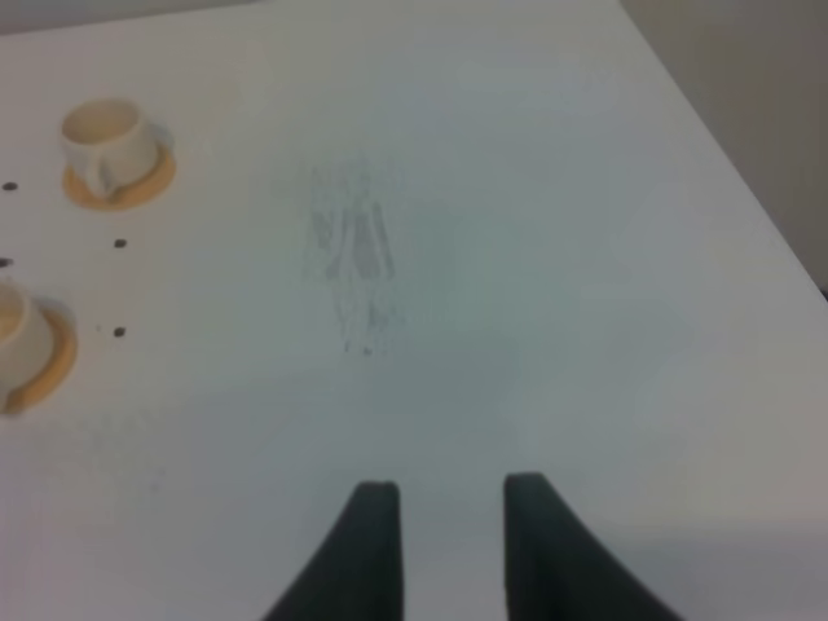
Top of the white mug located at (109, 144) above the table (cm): 3.6
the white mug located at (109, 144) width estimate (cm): 4.9
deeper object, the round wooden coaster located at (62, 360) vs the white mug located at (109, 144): white mug
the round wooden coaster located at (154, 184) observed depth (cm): 46.4
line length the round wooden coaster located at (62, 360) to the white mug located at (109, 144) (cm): 13.2
